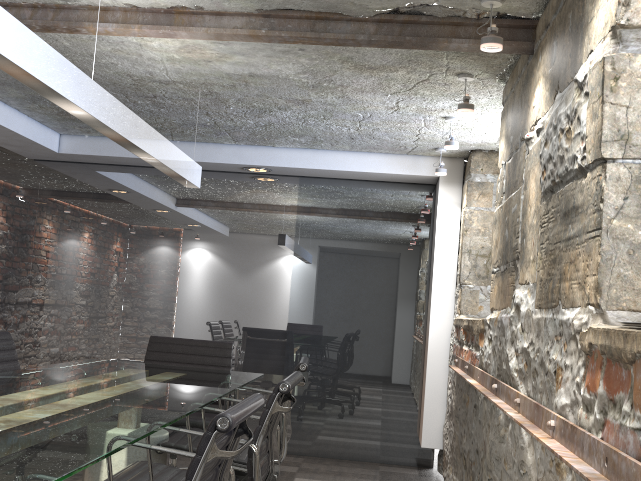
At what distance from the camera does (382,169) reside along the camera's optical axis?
608 cm

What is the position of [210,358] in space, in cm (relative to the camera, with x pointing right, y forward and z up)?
(-60, 480, -64)

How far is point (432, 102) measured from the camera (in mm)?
4548

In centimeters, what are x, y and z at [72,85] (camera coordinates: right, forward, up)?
(-76, 268, 47)

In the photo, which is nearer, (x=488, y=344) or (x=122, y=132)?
(x=122, y=132)

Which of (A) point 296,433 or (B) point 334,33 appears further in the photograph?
(A) point 296,433

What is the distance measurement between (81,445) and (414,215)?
183 inches

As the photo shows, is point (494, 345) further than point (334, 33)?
Yes

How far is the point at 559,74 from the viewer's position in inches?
105

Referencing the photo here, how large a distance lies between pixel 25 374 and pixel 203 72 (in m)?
1.68

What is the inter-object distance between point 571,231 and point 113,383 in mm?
1888

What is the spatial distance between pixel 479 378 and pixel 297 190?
2935mm

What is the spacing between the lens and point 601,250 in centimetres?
200

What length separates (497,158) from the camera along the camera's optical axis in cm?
571

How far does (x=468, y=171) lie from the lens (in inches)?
227

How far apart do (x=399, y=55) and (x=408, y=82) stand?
1.41 ft

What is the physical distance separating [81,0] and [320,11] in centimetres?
91

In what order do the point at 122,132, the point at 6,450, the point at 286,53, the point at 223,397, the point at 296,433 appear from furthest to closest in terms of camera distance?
1. the point at 296,433
2. the point at 286,53
3. the point at 223,397
4. the point at 122,132
5. the point at 6,450

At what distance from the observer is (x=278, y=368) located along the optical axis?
6.43 metres

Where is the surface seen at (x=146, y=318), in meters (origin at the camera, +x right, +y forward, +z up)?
(-1.29, 6.53, -0.58)

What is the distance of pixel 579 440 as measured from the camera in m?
1.90

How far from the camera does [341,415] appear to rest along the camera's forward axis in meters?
6.35

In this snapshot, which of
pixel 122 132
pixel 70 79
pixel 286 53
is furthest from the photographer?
pixel 286 53
